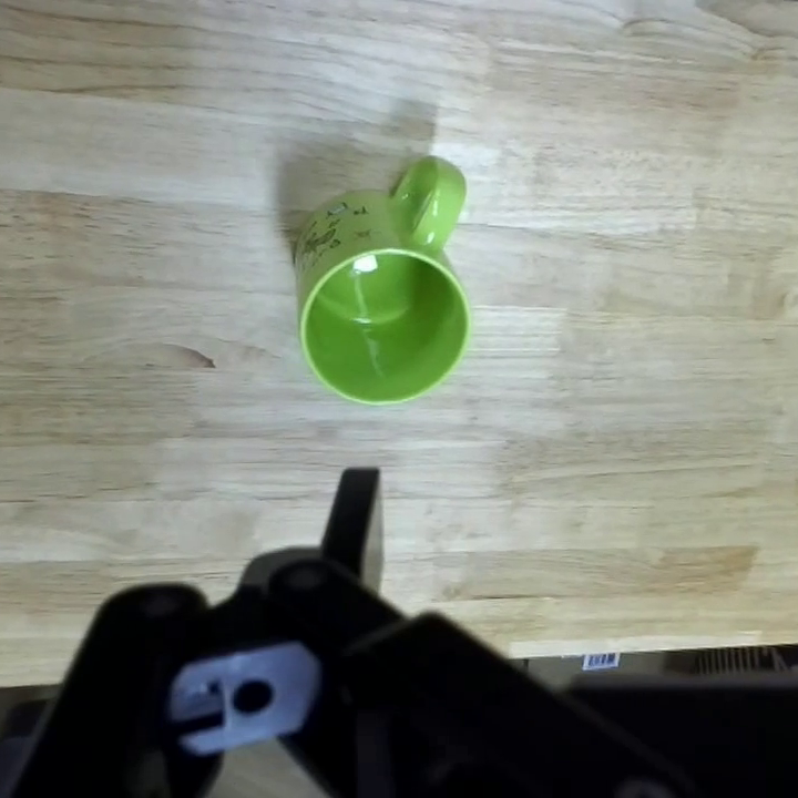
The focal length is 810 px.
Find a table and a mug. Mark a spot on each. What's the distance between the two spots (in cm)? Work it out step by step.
Table: at (678, 278), depth ≈ 52.6 cm
Mug: at (381, 298), depth ≈ 48.0 cm
Gap in the image plane ≈ 18.9 cm
Depth gap = 52.6 - 48.0 = 4.6 cm
Distance = √(gap in the image plane² + depth gap²) = √(18.9² + 4.6²) = 19.5 cm
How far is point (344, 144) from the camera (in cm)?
44.4
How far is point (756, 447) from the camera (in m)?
0.62
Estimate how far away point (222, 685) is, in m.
0.11
